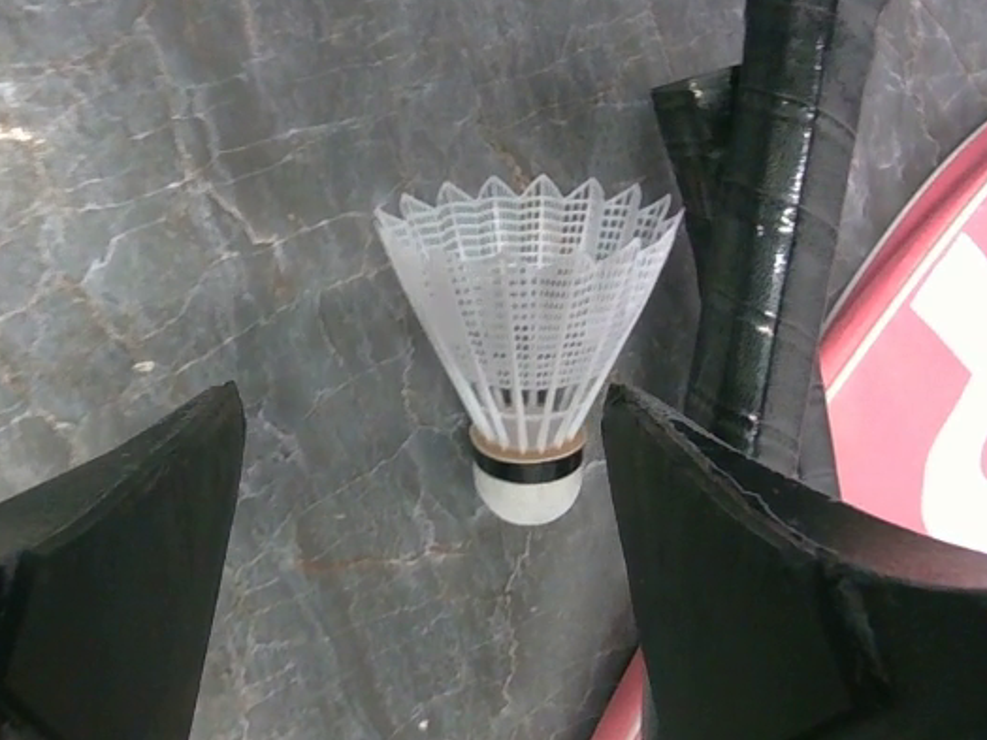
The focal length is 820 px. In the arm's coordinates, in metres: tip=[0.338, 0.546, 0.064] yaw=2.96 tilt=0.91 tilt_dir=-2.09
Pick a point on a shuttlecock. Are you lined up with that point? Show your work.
Shuttlecock: pixel (526, 268)
Spot straight below the gripper: (344, 371)
Error right in the image ~ 0.021 m
Error up in the image ~ 0.025 m
Image right, in the arm's axes = (cos(yaw), sin(yaw)) = (cos(2.96), sin(2.96)) = (-0.984, 0.181)
Image up, in the arm's axes = (-sin(yaw), cos(yaw)) = (-0.181, -0.984)
Move = error right * image right + error up * image up = 0.021 * (-0.984, 0.181) + 0.025 * (-0.181, -0.984) = (-0.025, -0.021) m
Target = tip + move = (0.338, 0.546) + (-0.025, -0.021) = (0.313, 0.525) m
Length of the move = sqrt((-0.025)**2 + (-0.021)**2) = 0.033 m
Lined up (within 0.02 m)? 0.033 >= 0.02, so no
